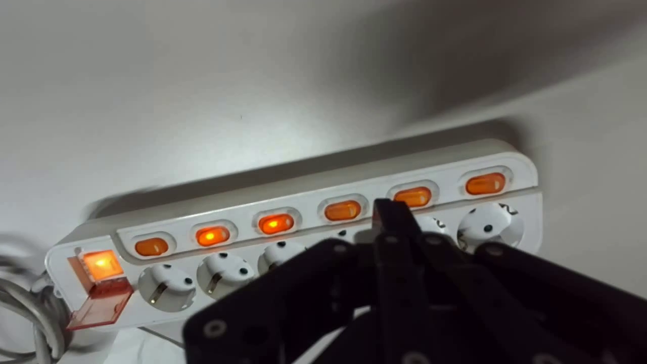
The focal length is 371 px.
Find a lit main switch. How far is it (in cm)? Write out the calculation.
Position in the image: (102, 265)
Endpoints: (88, 268), (118, 259)
Apparent size = sqrt((118 - 88)^2 + (268 - 259)^2) = 31 px
Physical size ≈ 2.2 cm
Distance = focal length * physical size / apparent size = 371 * 2.2 / 31 = 26.3 cm
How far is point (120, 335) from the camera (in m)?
0.313
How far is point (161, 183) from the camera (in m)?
0.262
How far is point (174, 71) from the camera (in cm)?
23.1
